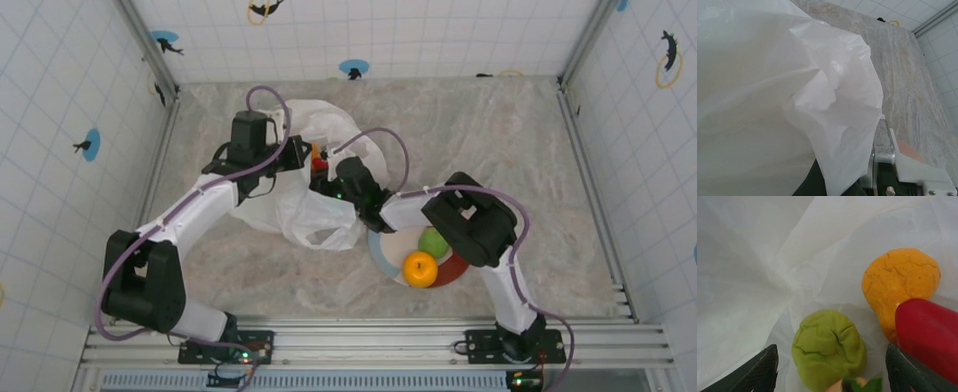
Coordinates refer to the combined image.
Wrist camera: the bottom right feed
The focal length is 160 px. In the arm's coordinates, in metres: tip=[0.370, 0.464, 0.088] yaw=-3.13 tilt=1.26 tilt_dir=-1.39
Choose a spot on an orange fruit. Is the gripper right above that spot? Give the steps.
Orange fruit: at (901, 283)
Where the gripper would land: (861, 375)
Offset right in the image ~ 0.052 m
Offset up in the image ~ 0.053 m
Image right, in the arm's axes = (cos(yaw), sin(yaw)) = (cos(-3.13), sin(-3.13)) = (-1.000, -0.012)
Image up, in the arm's axes = (-sin(yaw), cos(yaw)) = (0.012, -1.000)
Move = offset right * image right + offset up * image up = 0.052 * (-1.000, -0.012) + 0.053 * (0.012, -1.000) = (-0.051, -0.054) m
New position = tip + move = (0.370, 0.464) + (-0.051, -0.054) = (0.319, 0.410) m
Distance to move = sqrt((-0.051)**2 + (-0.054)**2) = 0.074 m
Lined up (within 0.02 m)? 0.074 >= 0.02, so no
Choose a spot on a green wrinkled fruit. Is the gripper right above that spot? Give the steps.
Green wrinkled fruit: at (828, 347)
Where the gripper would land: (861, 375)
Offset right in the image ~ -0.016 m
Offset up in the image ~ 0.016 m
Image right, in the arm's axes = (cos(yaw), sin(yaw)) = (cos(-3.13), sin(-3.13)) = (-1.000, -0.012)
Image up, in the arm's axes = (-sin(yaw), cos(yaw)) = (0.012, -1.000)
Move = offset right * image right + offset up * image up = -0.016 * (-1.000, -0.012) + 0.016 * (0.012, -1.000) = (0.016, -0.016) m
New position = tip + move = (0.370, 0.464) + (0.016, -0.016) = (0.386, 0.448) m
Distance to move = sqrt(0.016**2 + (-0.016)**2) = 0.023 m
Lined up (within 0.02 m)? 0.023 >= 0.02, so no
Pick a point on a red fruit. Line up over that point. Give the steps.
Red fruit: at (930, 334)
Where the gripper would land: (861, 375)
Offset right in the image ~ 0.055 m
Offset up in the image ~ 0.008 m
Image right, in the arm's axes = (cos(yaw), sin(yaw)) = (cos(-3.13), sin(-3.13)) = (-1.000, -0.012)
Image up, in the arm's axes = (-sin(yaw), cos(yaw)) = (0.012, -1.000)
Move = offset right * image right + offset up * image up = 0.055 * (-1.000, -0.012) + 0.008 * (0.012, -1.000) = (-0.055, -0.009) m
New position = tip + move = (0.370, 0.464) + (-0.055, -0.009) = (0.315, 0.455) m
Distance to move = sqrt((-0.055)**2 + (-0.009)**2) = 0.056 m
Lined up before the move (within 0.02 m)? 0.056 >= 0.02, so no
